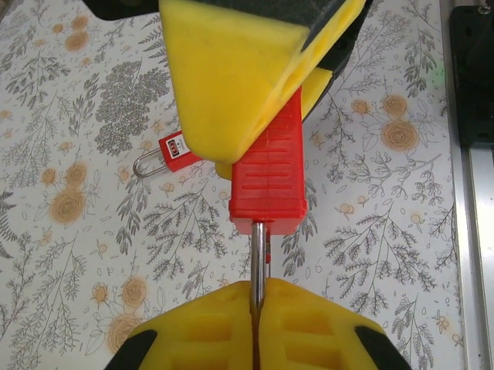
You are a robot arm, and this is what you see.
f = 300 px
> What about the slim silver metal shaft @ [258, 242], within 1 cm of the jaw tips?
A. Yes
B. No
B. No
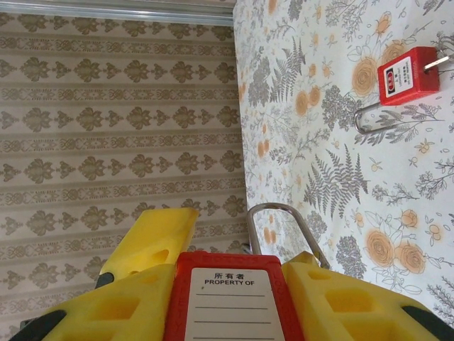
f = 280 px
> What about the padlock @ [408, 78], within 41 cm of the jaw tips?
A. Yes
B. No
A. Yes
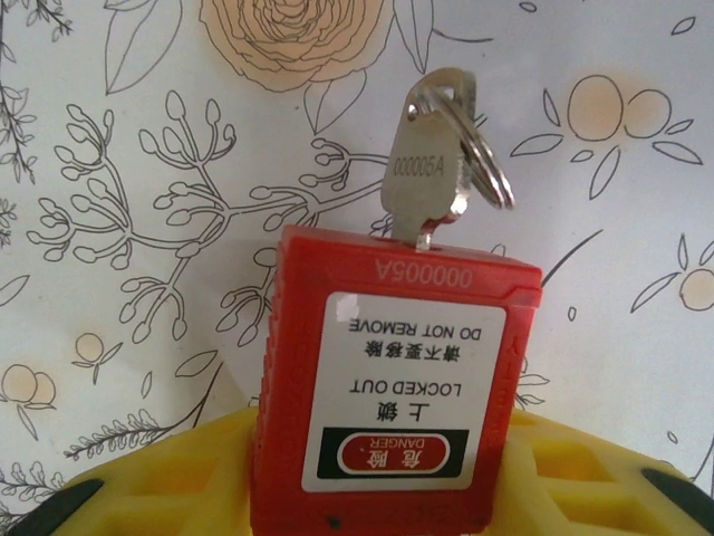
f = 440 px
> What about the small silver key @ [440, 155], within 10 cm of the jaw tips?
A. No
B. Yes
B. Yes
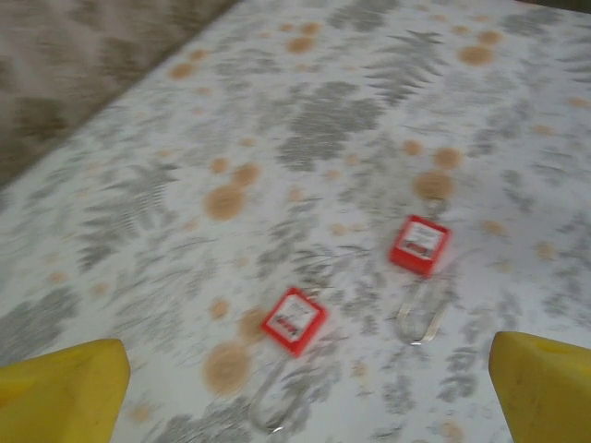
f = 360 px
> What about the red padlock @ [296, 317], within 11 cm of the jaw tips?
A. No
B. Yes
A. No
